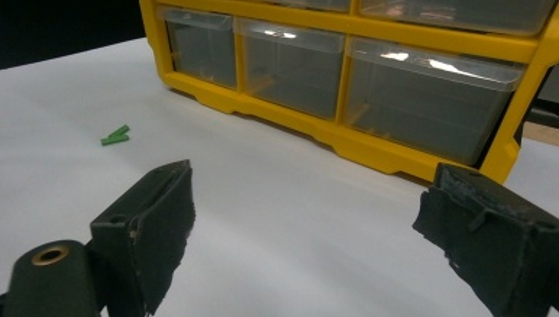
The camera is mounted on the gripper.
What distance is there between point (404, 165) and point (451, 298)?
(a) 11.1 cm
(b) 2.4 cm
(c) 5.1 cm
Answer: a
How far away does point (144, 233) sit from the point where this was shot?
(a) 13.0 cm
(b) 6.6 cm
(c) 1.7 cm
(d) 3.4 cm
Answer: b
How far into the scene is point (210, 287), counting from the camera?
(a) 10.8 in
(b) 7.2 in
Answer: b
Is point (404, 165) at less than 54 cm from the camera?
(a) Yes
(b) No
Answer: a
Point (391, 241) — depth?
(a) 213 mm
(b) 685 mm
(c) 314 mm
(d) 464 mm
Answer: a
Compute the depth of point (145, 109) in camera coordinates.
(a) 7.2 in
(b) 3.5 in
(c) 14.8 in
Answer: c
